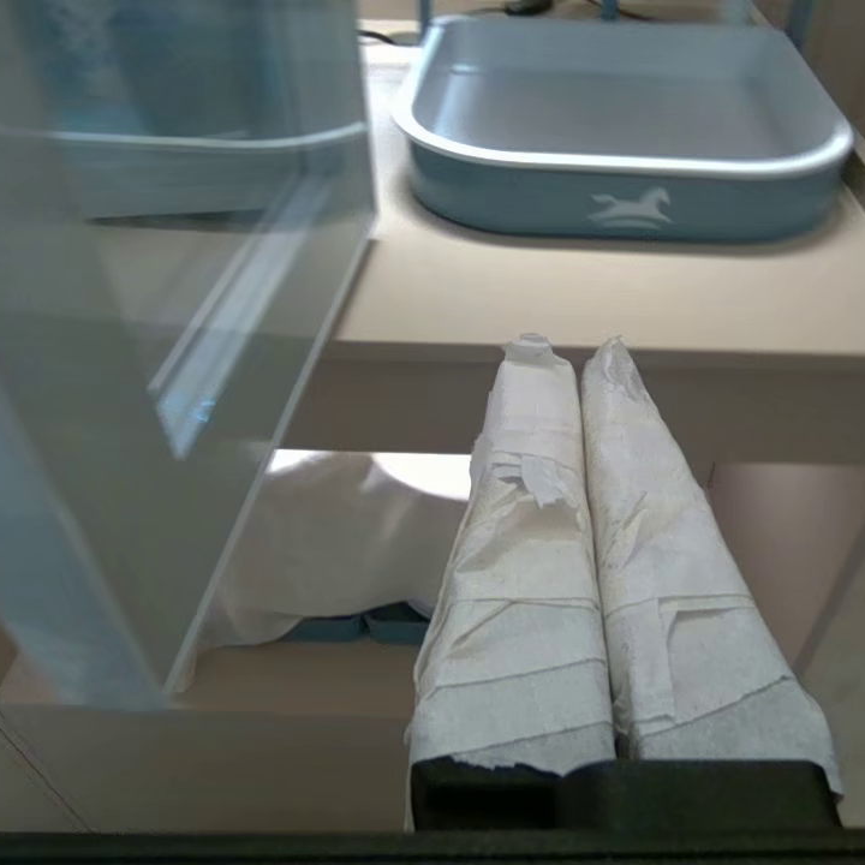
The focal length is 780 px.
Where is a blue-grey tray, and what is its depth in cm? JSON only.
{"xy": [626, 119], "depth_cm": 72.9}
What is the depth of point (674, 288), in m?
0.513
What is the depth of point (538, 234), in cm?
55.9
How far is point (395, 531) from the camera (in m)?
0.734
